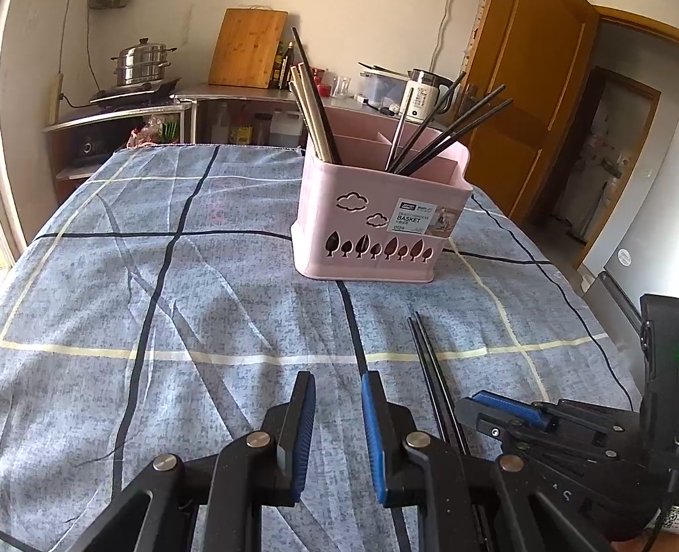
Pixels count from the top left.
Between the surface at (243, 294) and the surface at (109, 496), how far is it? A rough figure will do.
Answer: About 0.2 metres.
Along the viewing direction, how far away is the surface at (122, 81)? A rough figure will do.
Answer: About 0.9 metres.
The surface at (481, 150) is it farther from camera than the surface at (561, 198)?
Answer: Nope.
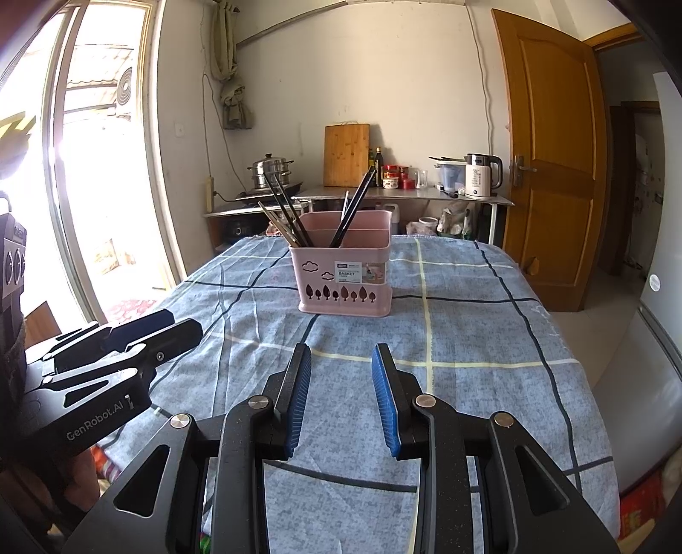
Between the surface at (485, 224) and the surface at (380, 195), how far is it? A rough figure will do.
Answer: About 0.7 metres.
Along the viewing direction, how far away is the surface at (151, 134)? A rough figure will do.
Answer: About 1.0 metres.
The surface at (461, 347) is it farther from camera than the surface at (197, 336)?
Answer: Yep.
